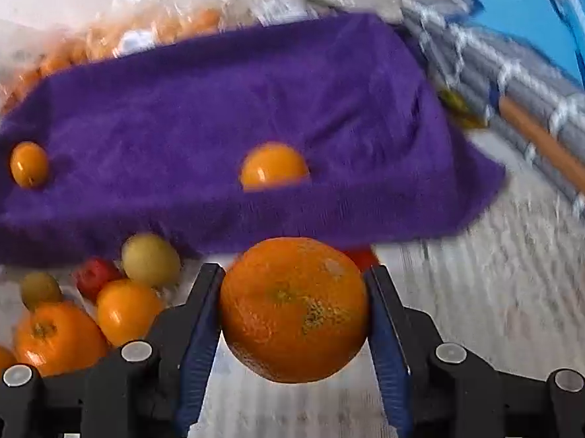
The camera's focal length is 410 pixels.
the speckled orange physical width:
0.039m
larger camera distance the purple terry-cloth tray or the speckled orange:
the purple terry-cloth tray
